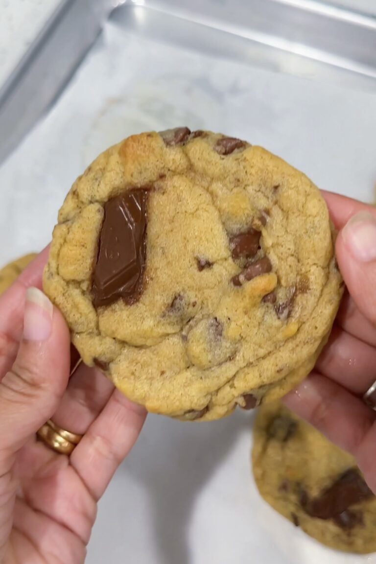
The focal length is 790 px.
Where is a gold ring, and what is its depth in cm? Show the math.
Pixel: (58, 438)
Edge pixels: (38, 429), (75, 446)
Size in the image = sqrt((75 - 38)^2 + (446 - 429)^2) = 41 px
Real size: about 1.5 cm
Depth = focal length * real size / size in the image = 790 * 1.5 / 41 = 28.9 cm
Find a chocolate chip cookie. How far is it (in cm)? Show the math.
Pixel: (195, 271)
Edge pixels: (80, 177), (310, 368)
Size in the image = sqrt((310 - 80)^2 + (368 - 177)^2) = 299 px
Real size: about 8.9 cm
Depth = focal length * real size / size in the image = 790 * 8.9 / 299 = 23.5 cm
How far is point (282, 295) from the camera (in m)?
0.234
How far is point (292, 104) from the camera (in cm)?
39.1
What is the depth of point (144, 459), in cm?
34.1
